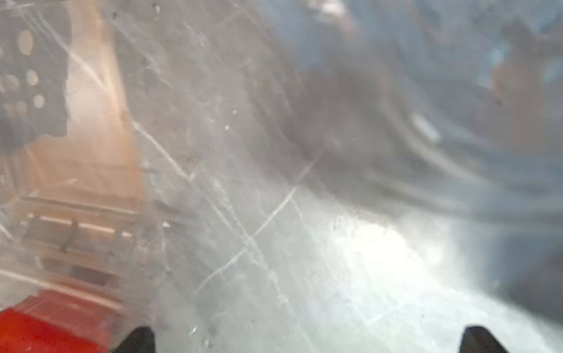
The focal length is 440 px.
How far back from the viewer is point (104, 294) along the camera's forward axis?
194 mm

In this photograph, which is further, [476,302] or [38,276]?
[38,276]

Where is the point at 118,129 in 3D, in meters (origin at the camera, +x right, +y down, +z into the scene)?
(-0.057, -0.017, 0.159)

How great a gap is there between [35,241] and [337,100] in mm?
163

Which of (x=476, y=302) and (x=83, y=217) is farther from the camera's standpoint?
(x=83, y=217)

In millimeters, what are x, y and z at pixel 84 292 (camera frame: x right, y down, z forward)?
(-83, 44, 202)

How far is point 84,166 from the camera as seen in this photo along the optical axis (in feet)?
0.577

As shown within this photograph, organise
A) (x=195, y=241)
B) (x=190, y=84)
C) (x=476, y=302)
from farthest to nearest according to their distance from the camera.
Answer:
(x=195, y=241), (x=190, y=84), (x=476, y=302)

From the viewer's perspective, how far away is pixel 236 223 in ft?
0.476

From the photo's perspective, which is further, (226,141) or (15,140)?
(15,140)

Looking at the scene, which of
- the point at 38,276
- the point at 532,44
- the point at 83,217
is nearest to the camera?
the point at 532,44

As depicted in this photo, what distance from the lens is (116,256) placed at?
18.2 cm

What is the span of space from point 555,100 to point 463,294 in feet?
0.167

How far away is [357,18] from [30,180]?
6.35 inches

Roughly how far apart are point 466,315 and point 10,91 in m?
0.186

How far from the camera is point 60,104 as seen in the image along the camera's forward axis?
0.171 m

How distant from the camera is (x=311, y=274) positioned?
0.447ft

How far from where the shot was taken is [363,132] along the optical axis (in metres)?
0.113

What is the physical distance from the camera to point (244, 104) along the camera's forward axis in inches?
5.07

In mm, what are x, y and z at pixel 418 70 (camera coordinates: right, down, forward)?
(33, -24, 100)

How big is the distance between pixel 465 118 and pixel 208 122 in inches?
3.01

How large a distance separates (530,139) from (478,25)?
2.6 cm

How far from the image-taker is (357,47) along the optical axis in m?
0.106
